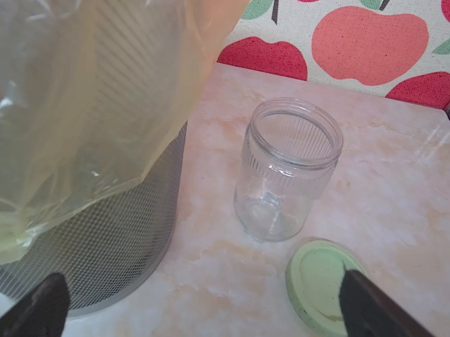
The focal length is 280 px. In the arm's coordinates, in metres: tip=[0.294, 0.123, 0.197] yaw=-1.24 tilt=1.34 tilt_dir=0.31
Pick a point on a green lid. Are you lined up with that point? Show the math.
Green lid: pixel (321, 261)
Going straight down, the gripper lands: below the picture
Offset right in the picture ≈ 0.134 m
Offset up in the picture ≈ 0.100 m
Picture right, in the arm's axes = (cos(yaw), sin(yaw)) = (cos(-1.24), sin(-1.24)) = (0.325, -0.946)
Picture up, in the arm's axes = (-sin(yaw), cos(yaw)) = (0.946, 0.325)
Move = offset right × picture right + offset up × picture up = 0.134 × (0.325, -0.946) + 0.100 × (0.946, 0.325) = (0.138, -0.094) m
Goal = tip + move = (0.294, 0.123) + (0.138, -0.094) = (0.432, 0.029) m
Distance to move = √(0.138² + (-0.094)²) = 0.167 m
Lined up (within 0.02 m)? 0.167 ≥ 0.02, so no
